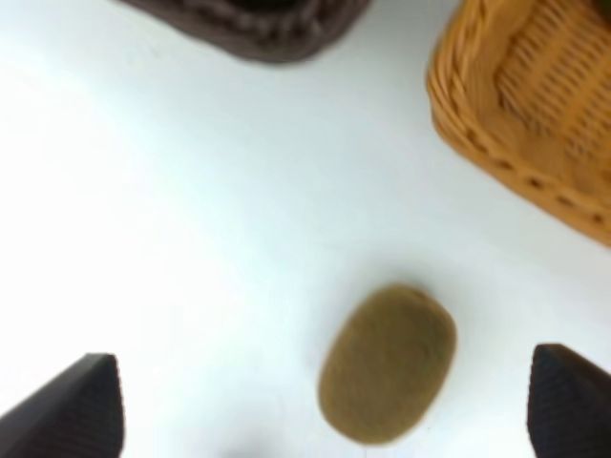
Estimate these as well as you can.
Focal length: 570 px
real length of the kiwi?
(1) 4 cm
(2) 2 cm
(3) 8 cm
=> 3
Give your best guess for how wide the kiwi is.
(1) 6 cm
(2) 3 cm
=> 1
